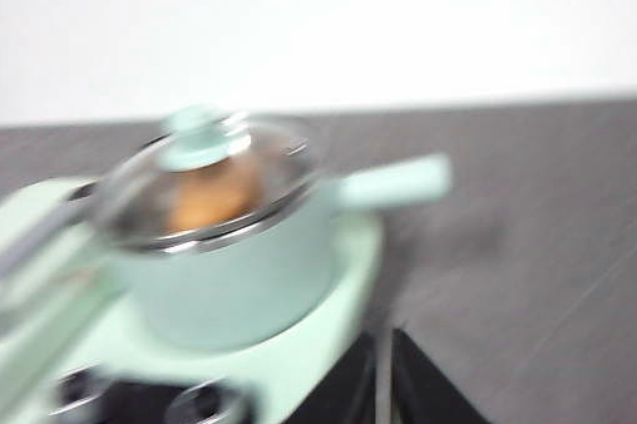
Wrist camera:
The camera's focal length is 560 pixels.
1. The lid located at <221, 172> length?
0.149 m
